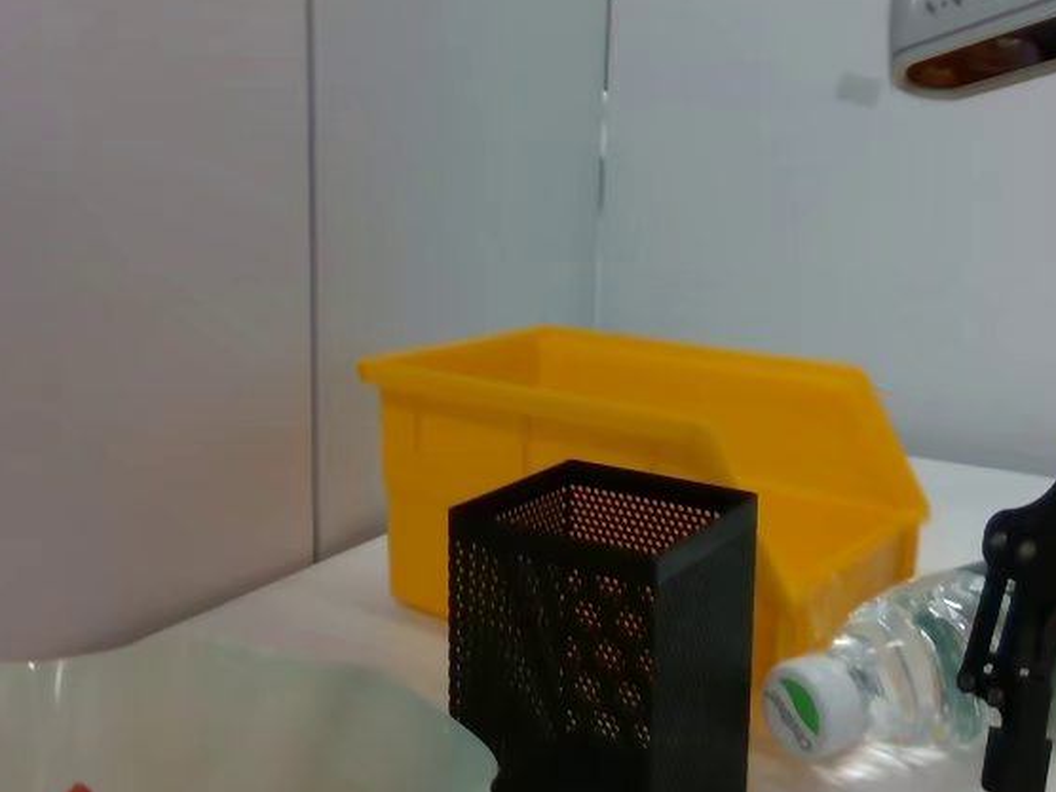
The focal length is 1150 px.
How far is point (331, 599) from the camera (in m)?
0.556
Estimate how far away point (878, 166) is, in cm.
82.4
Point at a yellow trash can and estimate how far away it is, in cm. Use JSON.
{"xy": [487, 411], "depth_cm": 47.9}
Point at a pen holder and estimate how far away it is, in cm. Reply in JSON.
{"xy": [601, 582], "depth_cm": 31.8}
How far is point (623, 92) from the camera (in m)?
0.894
